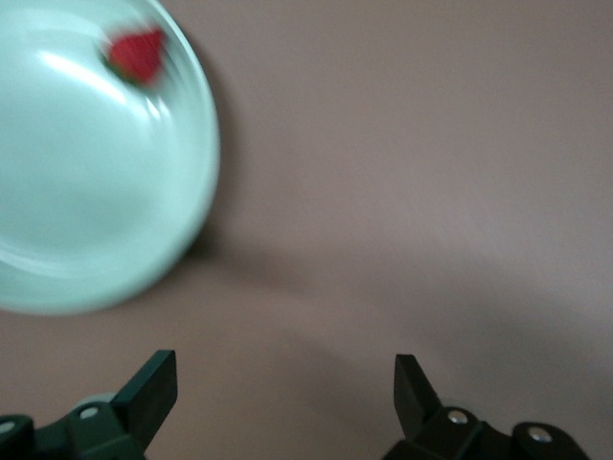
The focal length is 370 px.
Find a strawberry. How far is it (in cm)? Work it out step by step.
Pixel: (132, 57)
Endpoints: (107, 51), (161, 58)
Size in pixels = √((161 − 107)² + (58 − 51)²) = 54 px
Real size ≈ 2.8 cm
Depth = focal length × real size ÷ size in pixels = 370 × 2.8 ÷ 54 = 19.2 cm
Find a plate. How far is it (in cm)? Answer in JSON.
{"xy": [109, 162], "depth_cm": 22.2}
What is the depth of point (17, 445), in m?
0.093
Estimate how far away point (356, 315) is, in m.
0.253
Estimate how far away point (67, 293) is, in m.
0.221
